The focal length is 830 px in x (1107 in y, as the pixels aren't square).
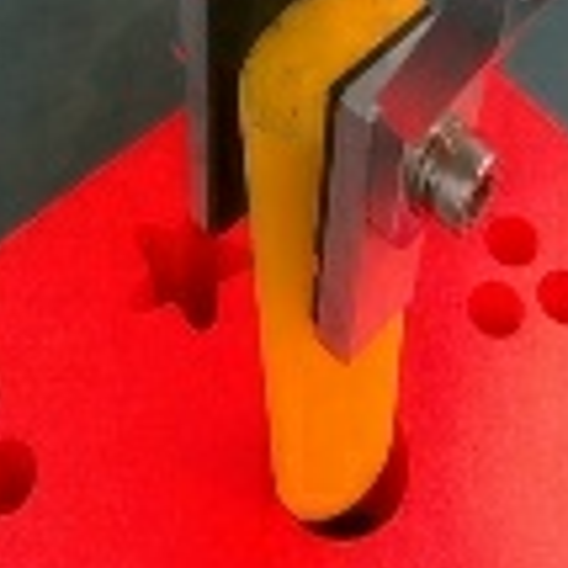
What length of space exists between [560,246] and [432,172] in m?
0.153

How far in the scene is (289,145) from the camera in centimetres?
12.7

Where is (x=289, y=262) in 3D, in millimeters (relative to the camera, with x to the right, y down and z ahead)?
(1, -2, 144)

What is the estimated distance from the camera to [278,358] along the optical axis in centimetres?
16.8

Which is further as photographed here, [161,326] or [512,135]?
[512,135]

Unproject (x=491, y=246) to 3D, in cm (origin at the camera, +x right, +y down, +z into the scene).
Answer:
(6.2, -0.8, 25.4)

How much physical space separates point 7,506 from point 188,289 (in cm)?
7.6

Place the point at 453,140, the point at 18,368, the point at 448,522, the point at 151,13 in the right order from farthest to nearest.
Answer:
1. the point at 151,13
2. the point at 18,368
3. the point at 448,522
4. the point at 453,140

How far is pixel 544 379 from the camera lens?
22.3 cm

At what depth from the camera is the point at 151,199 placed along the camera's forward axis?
0.258m

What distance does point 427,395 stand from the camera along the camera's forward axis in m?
0.221

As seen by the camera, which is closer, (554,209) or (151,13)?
(554,209)

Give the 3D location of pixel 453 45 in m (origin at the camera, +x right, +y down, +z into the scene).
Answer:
(0.020, -0.021, 0.104)

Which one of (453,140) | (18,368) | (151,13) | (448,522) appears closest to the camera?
(453,140)

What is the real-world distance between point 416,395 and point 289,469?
4.7cm

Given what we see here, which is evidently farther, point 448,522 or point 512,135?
point 512,135

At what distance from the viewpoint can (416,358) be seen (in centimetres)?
22.7

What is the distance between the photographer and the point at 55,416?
8.67 inches

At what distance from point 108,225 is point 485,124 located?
12.0cm

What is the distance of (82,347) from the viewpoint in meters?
0.231

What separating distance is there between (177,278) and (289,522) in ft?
0.270

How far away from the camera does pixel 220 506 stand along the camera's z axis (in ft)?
0.676

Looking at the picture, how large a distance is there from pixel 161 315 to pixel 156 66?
116mm
